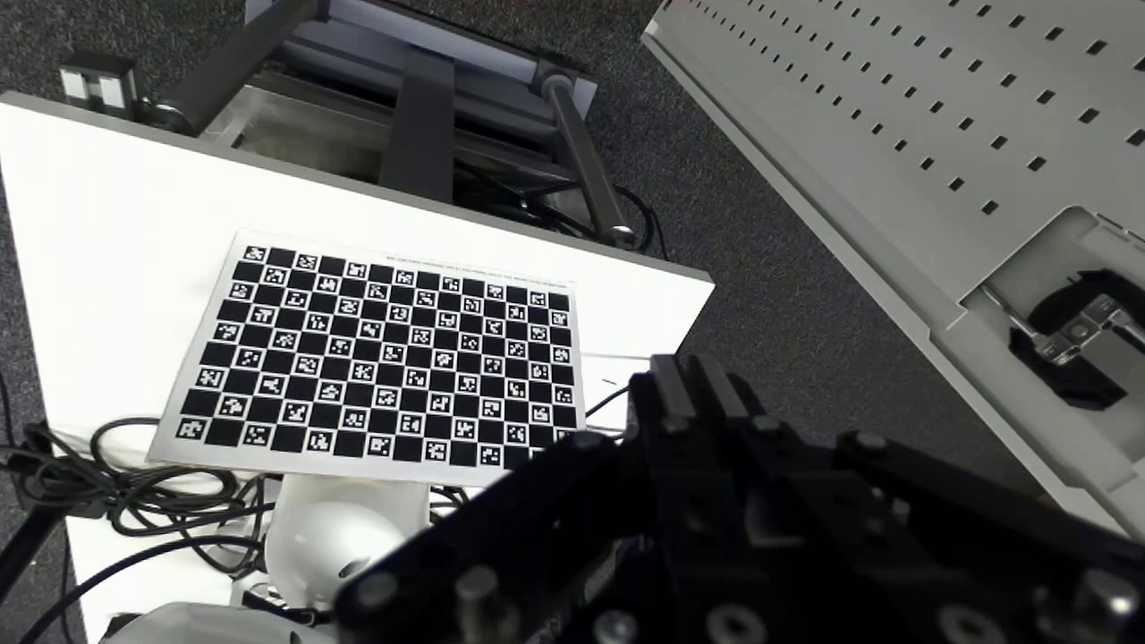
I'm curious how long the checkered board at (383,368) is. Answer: It measures roughly 29.7 cm.
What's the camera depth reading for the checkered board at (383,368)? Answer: The camera is 48.0 cm from the checkered board at (383,368).
